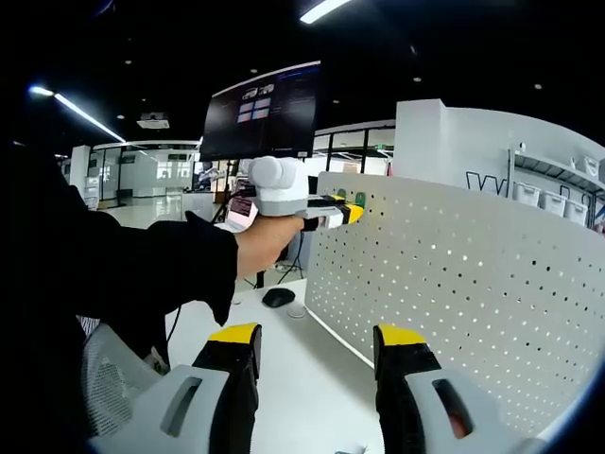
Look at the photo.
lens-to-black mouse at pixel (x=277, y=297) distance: 54.9 centimetres
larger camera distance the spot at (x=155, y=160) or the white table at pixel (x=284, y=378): the spot at (x=155, y=160)
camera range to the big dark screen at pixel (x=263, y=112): 59.8 centimetres
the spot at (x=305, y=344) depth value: 40.1 centimetres
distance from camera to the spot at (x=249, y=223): 78.3 centimetres
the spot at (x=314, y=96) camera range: 50.9 centimetres
